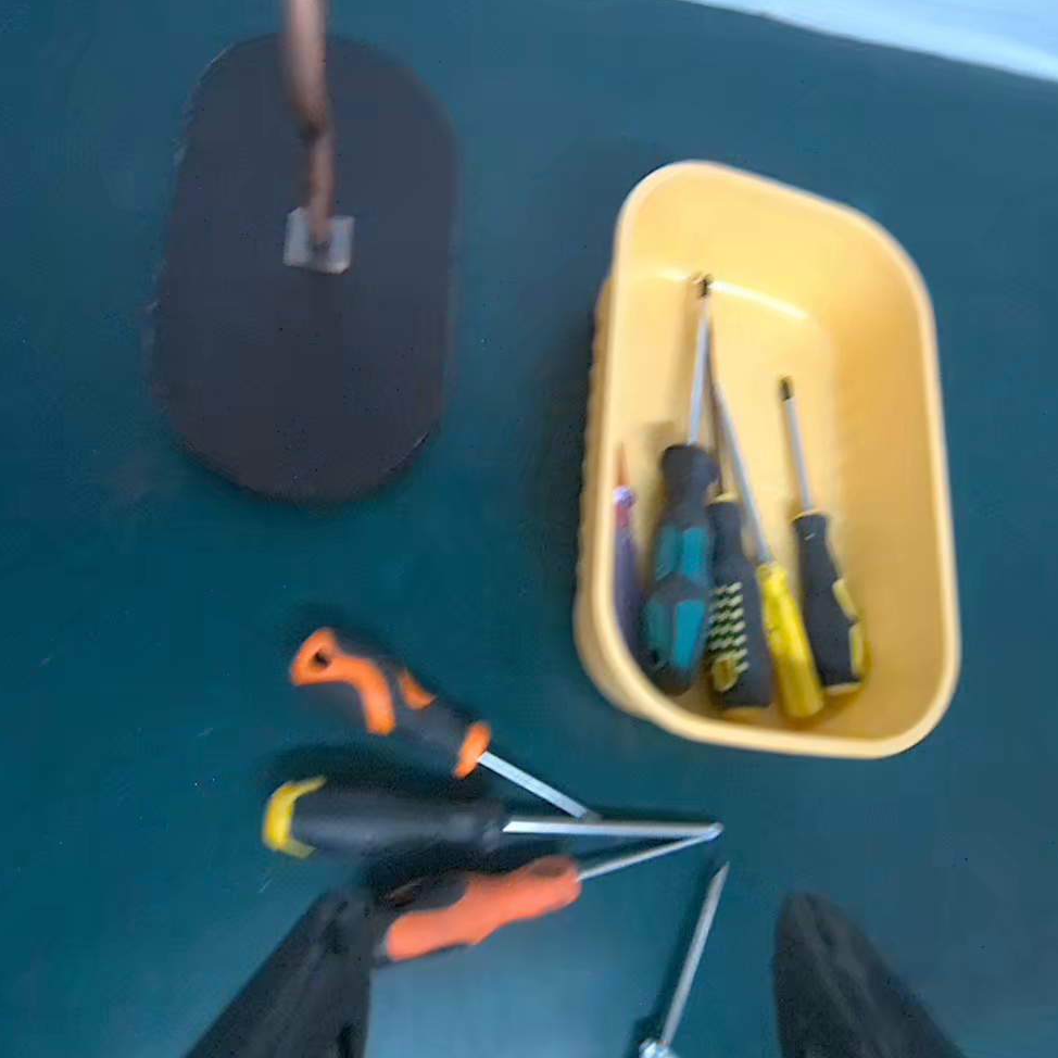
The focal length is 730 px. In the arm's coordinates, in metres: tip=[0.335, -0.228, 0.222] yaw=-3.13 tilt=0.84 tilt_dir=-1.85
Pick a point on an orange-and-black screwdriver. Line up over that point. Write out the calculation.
Orange-and-black screwdriver: at (365, 678)
Spot straight below the gripper: (420, 845)
Gap right in the image: about -0.025 m
Gap up in the image: about 0.056 m
Image right, in the arm's axes = (cos(yaw), sin(yaw)) = (cos(-3.13), sin(-3.13)) = (-1.000, -0.012)
Image up, in the arm's axes = (-sin(yaw), cos(yaw)) = (0.012, -1.000)
Move = gap right * image right + gap up * image up = -0.025 * (-1.000, -0.012) + 0.056 * (0.012, -1.000) = (0.026, -0.056) m
Target = tip + move = (0.335, -0.228) + (0.026, -0.056) = (0.361, -0.284) m
Length of the move = sqrt(0.026^2 + (-0.056)^2) = 0.062 m
Lined up already (within 0.02 m)? 0.062 >= 0.02, so no
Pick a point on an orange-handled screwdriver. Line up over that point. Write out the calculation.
Orange-handled screwdriver: at (445, 914)
Spot straight below the gripper: (420, 845)
Gap right in the image: about 0.010 m
Gap up in the image: about -0.021 m
Image right, in the arm's axes = (cos(yaw), sin(yaw)) = (cos(-3.13), sin(-3.13)) = (-1.000, -0.012)
Image up, in the arm's axes = (-sin(yaw), cos(yaw)) = (0.012, -1.000)
Move = gap right * image right + gap up * image up = 0.010 * (-1.000, -0.012) + (-0.021) * (0.012, -1.000) = (-0.010, 0.021) m
Target = tip + move = (0.335, -0.228) + (-0.010, 0.021) = (0.325, -0.207) m
Length of the move = sqrt((-0.010)^2 + 0.021^2) = 0.023 m
Lined up already (within 0.02 m)? 0.023 >= 0.02, so no
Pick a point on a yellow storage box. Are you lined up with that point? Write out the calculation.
Yellow storage box: at (821, 312)
Spot straight below the gripper: (420, 845)
Gap right in the image: about 0.200 m
Gap up in the image: about 0.251 m
Image right, in the arm's axes = (cos(yaw), sin(yaw)) = (cos(-3.13), sin(-3.13)) = (-1.000, -0.012)
Image up, in the arm's axes = (-sin(yaw), cos(yaw)) = (0.012, -1.000)
Move = gap right * image right + gap up * image up = 0.200 * (-1.000, -0.012) + 0.251 * (0.012, -1.000) = (-0.197, -0.253) m
Target = tip + move = (0.335, -0.228) + (-0.197, -0.253) = (0.138, -0.481) m
Length of the move = sqrt((-0.197)^2 + (-0.253)^2) = 0.321 m
Lined up (within 0.02 m)? 0.321 >= 0.02, so no
